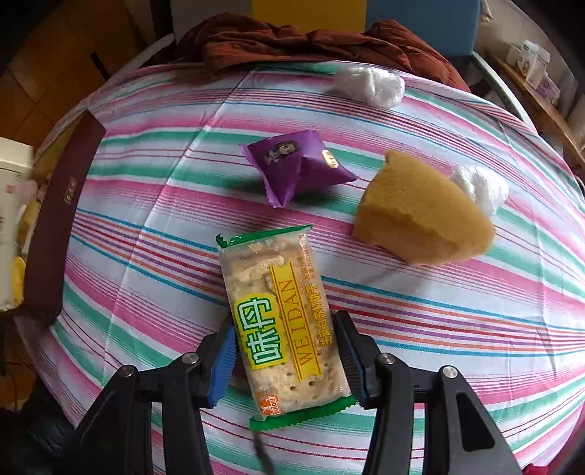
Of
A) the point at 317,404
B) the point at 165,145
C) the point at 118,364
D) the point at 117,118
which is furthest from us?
the point at 117,118

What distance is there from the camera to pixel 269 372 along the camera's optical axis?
98 mm

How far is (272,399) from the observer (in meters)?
0.093

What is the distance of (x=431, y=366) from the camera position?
12.6 centimetres

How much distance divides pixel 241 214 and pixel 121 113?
1.262ft

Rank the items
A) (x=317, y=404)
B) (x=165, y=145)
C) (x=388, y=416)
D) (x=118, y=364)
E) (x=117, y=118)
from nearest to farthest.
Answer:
1. (x=388, y=416)
2. (x=317, y=404)
3. (x=118, y=364)
4. (x=165, y=145)
5. (x=117, y=118)

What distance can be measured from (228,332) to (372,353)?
6.3cm

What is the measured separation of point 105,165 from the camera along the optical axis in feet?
0.744

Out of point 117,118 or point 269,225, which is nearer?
point 269,225

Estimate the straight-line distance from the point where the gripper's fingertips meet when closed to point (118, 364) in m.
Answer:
0.172

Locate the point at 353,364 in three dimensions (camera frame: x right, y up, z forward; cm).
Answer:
(2.6, -4.3, 7.8)

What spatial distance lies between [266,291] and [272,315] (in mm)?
12

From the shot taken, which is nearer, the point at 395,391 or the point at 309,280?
the point at 395,391

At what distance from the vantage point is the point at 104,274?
0.572ft

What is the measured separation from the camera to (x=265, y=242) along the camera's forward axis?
0.117 m

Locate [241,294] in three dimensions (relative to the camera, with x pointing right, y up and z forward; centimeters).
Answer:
(-2.3, -1.9, 10.9)

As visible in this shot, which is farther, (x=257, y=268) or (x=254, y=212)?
(x=254, y=212)

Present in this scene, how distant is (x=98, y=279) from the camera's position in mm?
173

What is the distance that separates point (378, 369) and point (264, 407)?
61 millimetres

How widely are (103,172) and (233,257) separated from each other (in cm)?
28.2

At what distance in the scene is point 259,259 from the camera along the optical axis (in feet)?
0.375

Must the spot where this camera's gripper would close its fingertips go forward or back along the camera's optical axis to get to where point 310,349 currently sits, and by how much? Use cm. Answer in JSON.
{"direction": "back", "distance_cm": 2.7}

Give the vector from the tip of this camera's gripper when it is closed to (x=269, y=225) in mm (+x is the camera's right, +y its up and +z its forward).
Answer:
(-15, 59, 41)

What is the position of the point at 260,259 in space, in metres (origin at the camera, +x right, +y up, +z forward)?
(-0.014, -0.002, 0.114)

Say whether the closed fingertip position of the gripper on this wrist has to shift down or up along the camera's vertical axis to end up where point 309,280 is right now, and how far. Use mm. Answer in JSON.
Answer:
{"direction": "up", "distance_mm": 24}

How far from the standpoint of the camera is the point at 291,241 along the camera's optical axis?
0.119m
